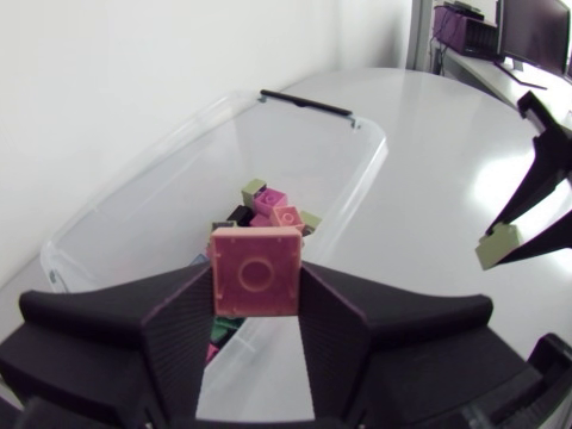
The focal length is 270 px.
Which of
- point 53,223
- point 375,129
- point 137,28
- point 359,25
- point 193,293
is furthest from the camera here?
point 359,25

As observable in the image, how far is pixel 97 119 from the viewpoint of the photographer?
0.355m

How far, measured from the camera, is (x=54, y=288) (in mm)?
145

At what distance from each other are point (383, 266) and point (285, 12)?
602 mm

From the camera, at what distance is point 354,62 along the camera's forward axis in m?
0.880

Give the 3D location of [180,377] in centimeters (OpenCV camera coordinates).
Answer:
(-2.6, 4.3, 5.7)

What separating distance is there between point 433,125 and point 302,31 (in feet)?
1.366

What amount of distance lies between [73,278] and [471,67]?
134.7 cm

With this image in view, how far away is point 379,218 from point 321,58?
58.8cm

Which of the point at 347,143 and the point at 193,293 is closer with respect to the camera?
the point at 193,293

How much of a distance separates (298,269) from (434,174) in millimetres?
444

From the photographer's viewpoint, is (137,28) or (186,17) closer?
(137,28)

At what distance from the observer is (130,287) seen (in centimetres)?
5.9

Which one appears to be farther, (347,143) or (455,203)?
(455,203)

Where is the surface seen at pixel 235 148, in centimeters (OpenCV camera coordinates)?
(-6.2, -8.1, 32.1)

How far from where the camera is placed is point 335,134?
25.9cm

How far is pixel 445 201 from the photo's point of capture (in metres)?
0.396

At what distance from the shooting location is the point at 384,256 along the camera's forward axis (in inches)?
13.60

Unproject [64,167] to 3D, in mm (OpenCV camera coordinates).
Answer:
(-378, -75, 346)

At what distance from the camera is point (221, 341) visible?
26.1 centimetres

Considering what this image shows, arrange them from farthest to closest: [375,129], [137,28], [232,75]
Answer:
[232,75], [137,28], [375,129]

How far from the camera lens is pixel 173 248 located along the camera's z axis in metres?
0.291

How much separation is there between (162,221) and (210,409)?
0.218m
